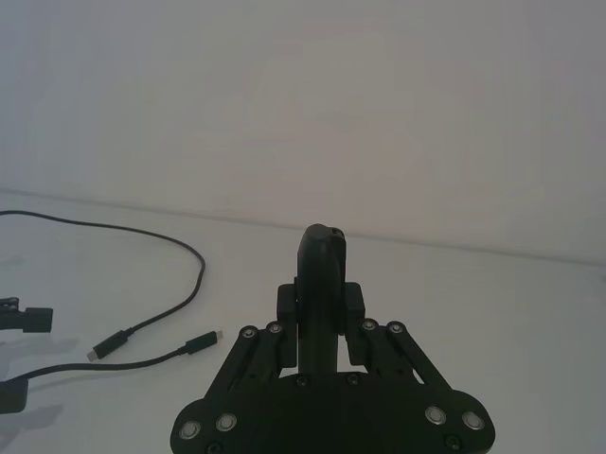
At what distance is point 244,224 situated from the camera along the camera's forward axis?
0.586 m

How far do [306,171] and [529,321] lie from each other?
34.8cm

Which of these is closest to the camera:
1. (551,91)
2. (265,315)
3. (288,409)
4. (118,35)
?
(288,409)

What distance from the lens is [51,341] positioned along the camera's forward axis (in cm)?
34.9

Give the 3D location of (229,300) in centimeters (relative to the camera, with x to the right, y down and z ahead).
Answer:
(-8.2, 8.0, 40.4)

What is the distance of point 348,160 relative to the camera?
21.43 inches

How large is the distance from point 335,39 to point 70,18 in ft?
1.290

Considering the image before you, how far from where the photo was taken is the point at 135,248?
19.80 inches

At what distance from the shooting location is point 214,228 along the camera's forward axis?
1.875 ft

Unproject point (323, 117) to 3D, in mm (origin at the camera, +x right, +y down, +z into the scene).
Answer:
(26, -154, 524)

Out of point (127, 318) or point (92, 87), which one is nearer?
point (127, 318)

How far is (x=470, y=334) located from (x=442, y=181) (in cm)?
24.4

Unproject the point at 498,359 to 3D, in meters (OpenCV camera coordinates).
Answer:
(0.171, 0.117, 0.325)

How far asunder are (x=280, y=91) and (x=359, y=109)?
0.113 m

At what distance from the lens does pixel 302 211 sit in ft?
1.972

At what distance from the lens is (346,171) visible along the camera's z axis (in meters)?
0.554

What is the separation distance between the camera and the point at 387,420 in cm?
9.9

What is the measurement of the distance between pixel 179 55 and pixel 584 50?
512 mm

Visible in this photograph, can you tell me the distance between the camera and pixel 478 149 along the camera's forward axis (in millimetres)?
493

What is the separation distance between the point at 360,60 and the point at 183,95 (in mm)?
267

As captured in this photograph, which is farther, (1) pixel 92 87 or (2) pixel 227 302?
(1) pixel 92 87

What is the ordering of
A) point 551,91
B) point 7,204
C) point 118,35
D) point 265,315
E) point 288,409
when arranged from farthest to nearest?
point 7,204
point 118,35
point 551,91
point 265,315
point 288,409

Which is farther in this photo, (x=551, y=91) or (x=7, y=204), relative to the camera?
(x=7, y=204)
